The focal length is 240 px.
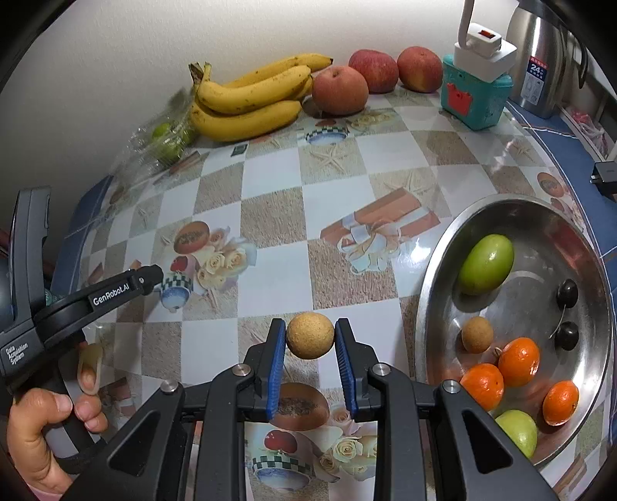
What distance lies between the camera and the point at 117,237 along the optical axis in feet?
0.94

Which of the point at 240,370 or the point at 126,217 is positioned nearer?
the point at 240,370

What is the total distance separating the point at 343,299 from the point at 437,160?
0.17 metres

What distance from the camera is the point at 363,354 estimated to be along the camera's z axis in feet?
0.29

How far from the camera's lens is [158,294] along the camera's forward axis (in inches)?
8.92

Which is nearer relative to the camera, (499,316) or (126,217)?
(499,316)

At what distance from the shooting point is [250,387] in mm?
72

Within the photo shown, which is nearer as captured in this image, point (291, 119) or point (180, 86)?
point (291, 119)

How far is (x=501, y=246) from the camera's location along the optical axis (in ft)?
0.42

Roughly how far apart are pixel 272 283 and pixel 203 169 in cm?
20.0

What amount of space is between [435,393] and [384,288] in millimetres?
113

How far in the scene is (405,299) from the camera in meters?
0.17

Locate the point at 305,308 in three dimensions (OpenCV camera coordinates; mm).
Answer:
(-1, 34, 184)

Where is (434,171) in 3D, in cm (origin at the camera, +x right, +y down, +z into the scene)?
(12.8, -9.4, 19.9)

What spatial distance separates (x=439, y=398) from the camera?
0.06m

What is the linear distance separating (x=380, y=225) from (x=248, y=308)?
0.436 ft

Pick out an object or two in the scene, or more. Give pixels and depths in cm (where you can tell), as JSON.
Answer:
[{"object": "pale green fruit", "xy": [519, 432]}, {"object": "teal box", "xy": [476, 96], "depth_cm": 16.7}, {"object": "steel kettle", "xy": [544, 58]}, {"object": "steel bowl", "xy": [436, 278], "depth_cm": 13.8}]

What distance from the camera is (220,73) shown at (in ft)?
0.92
